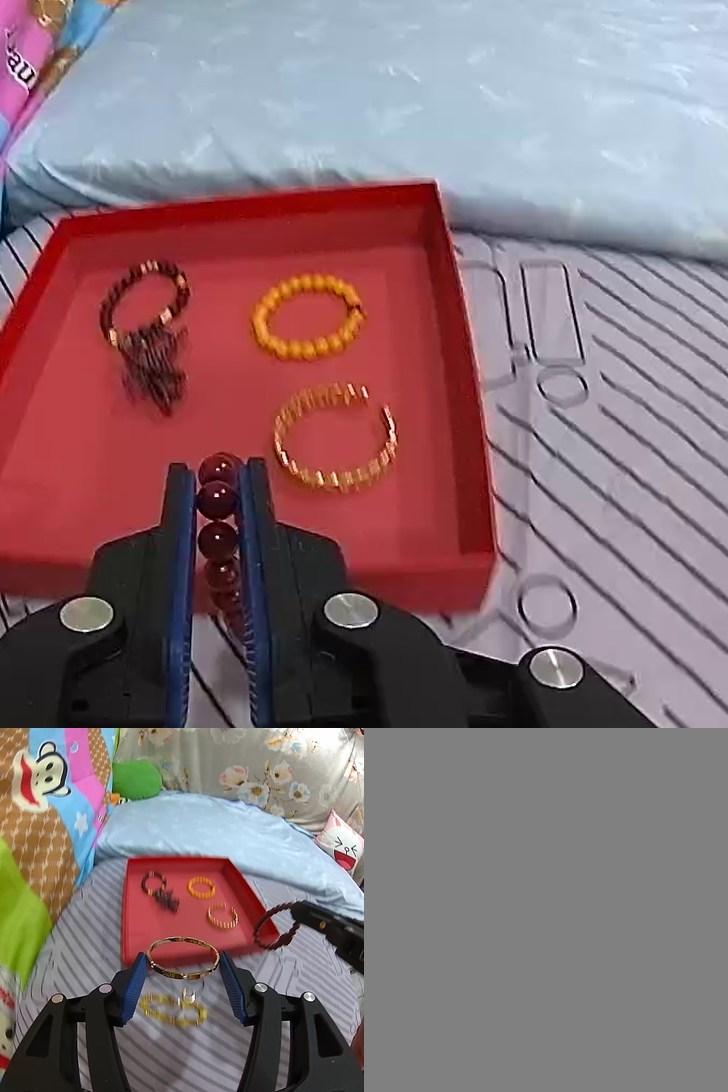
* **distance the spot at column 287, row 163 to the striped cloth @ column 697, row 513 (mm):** 327
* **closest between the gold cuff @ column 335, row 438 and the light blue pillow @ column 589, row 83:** gold cuff
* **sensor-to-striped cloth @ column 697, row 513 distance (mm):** 276
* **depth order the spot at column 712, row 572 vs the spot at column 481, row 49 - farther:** spot at column 481, row 49
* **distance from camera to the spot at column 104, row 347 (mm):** 369
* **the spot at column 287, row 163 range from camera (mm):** 429
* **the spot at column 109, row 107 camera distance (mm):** 514
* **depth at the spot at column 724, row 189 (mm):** 392
